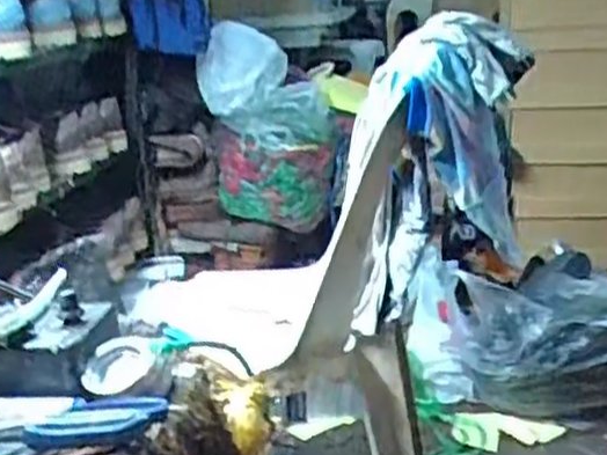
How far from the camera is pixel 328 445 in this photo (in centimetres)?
161.6

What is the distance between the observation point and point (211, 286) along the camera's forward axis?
4.351ft

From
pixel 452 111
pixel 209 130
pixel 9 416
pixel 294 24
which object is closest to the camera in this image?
pixel 9 416

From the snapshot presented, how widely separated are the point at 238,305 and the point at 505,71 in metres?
0.548

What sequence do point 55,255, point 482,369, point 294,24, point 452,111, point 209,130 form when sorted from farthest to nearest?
point 294,24 → point 209,130 → point 482,369 → point 55,255 → point 452,111

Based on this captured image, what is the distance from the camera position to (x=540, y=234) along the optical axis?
186.0cm

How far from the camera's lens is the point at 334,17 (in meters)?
2.617

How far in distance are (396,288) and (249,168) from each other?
0.895 m

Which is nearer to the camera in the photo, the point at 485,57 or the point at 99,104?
the point at 485,57

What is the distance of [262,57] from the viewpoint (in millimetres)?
1865

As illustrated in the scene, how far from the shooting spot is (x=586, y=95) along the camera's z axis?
183.7 centimetres

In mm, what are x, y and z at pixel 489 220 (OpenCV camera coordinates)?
(215, -8, 985)

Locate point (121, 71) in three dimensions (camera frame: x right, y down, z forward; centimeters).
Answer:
(-39.8, -34.1, 184.8)

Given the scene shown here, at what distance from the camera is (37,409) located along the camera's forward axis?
1.770 feet

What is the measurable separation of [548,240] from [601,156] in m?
0.249

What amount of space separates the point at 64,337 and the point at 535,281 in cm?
129.8

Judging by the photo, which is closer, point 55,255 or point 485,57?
point 485,57

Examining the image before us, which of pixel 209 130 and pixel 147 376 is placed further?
pixel 209 130

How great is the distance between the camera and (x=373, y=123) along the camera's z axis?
1.048 metres

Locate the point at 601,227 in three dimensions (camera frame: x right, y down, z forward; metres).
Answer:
(0.664, 0.001, 1.906)

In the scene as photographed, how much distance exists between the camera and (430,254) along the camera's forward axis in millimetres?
1753

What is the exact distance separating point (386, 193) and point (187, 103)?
97.4 centimetres

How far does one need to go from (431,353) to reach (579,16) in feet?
2.585
